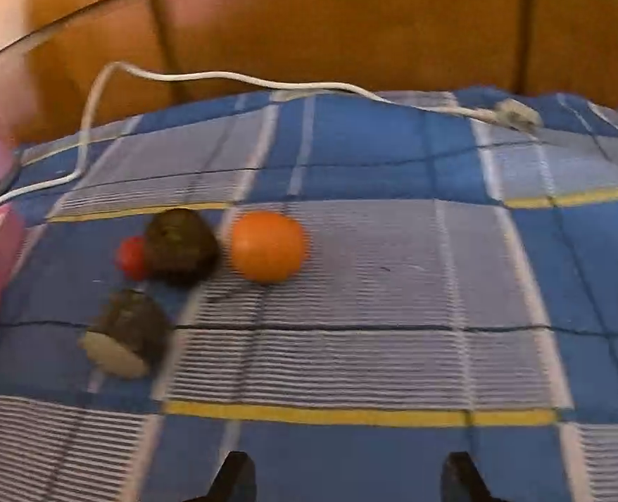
Give me the depth of the surface at (206, 301).
=> 22.4 centimetres.
Quick check: how far is the surface at (430, 94) from the surface at (368, 272)?
=> 28.1 centimetres.
Looking at this photo, what's the depth of the surface at (306, 479)?
=> 14.0 centimetres.
Distance between the surface at (330, 481) and the surface at (306, 479) please
=> 0.9 centimetres.
how much further is the surface at (430, 94) than the surface at (368, 272) from the cam
=> 19.7 centimetres.
Say the depth of the surface at (330, 481).
=> 13.8 centimetres.
